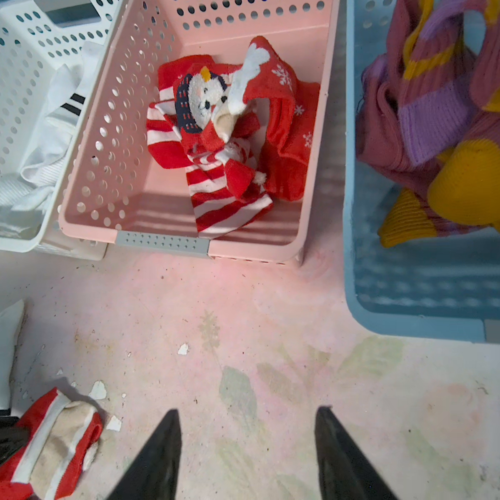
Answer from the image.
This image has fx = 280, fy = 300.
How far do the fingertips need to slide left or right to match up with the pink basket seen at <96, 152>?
left by 13.8cm
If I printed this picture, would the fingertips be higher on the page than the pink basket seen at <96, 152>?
no
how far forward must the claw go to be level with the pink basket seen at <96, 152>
approx. 21.8cm
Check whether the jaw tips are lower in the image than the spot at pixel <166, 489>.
no
